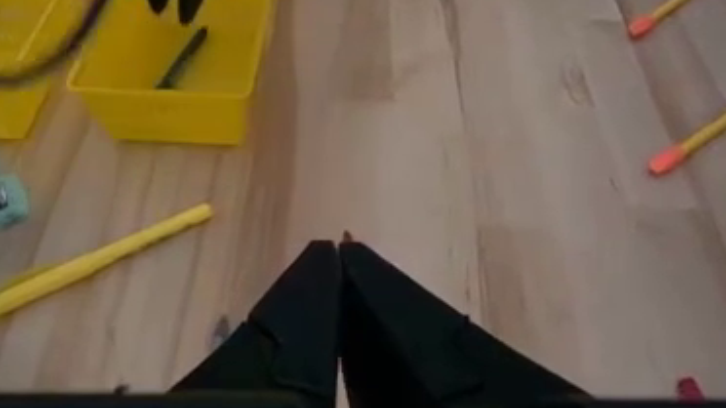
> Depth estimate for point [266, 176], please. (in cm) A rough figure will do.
40 centimeters, roughly.
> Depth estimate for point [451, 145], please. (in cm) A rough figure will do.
42 centimeters, roughly.
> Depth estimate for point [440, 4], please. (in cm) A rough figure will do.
52 centimeters, roughly.
